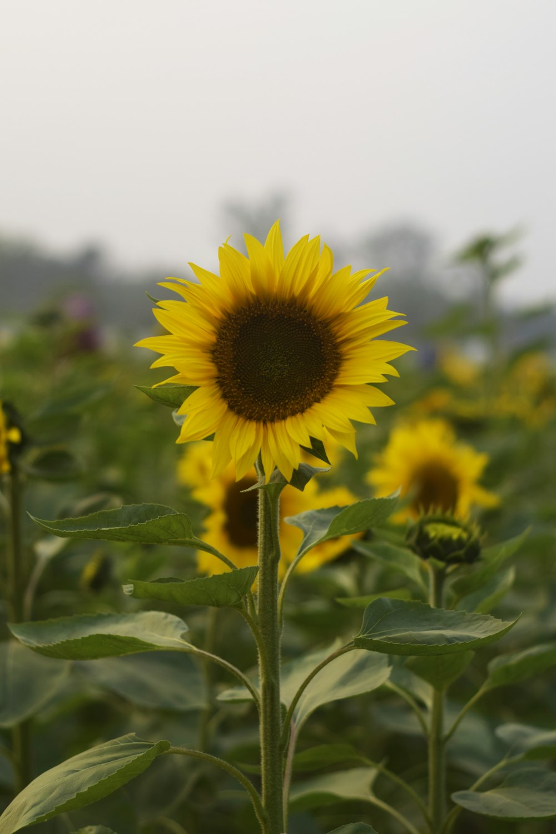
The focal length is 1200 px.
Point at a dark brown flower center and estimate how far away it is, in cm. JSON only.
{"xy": [274, 360], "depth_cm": 79.4}
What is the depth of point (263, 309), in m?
0.81
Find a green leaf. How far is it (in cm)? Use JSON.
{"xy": [129, 525], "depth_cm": 69.0}
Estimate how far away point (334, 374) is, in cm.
78.9
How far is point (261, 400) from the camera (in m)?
0.79
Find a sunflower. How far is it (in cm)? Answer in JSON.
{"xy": [275, 352], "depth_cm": 79.7}
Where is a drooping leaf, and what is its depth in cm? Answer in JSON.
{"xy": [103, 635], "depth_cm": 70.1}
